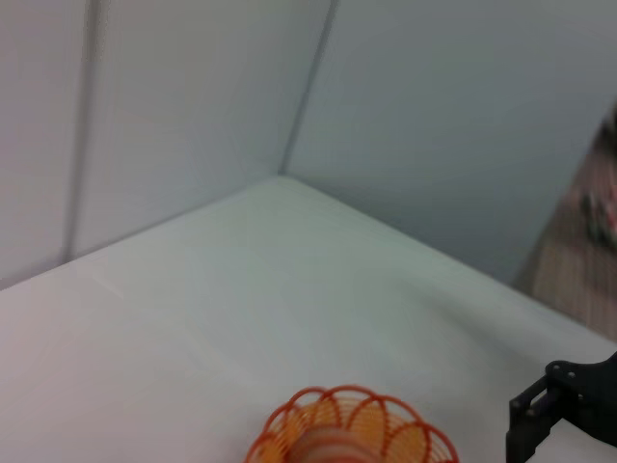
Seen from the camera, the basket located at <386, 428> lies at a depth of 44.0 cm.
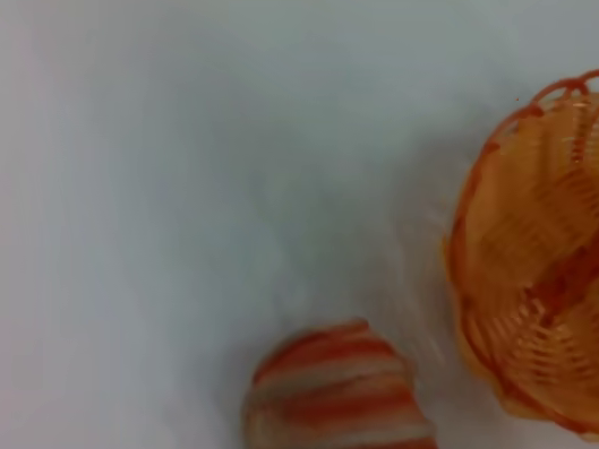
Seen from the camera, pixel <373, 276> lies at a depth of 29.3 cm.
